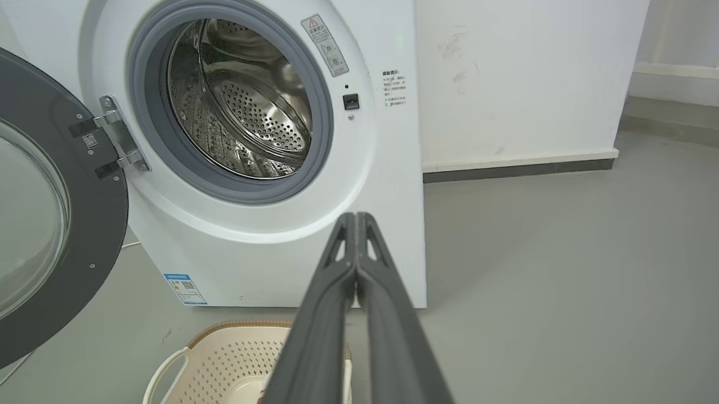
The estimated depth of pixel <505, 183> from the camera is 108.7 cm.
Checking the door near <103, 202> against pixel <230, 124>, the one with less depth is the door near <103, 202>.
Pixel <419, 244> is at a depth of 56.1 cm.
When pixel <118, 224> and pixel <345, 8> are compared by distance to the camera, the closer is pixel <345, 8>.
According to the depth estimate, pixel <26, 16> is 40.7 cm from the camera.
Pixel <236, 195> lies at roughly 56.8 cm from the camera.
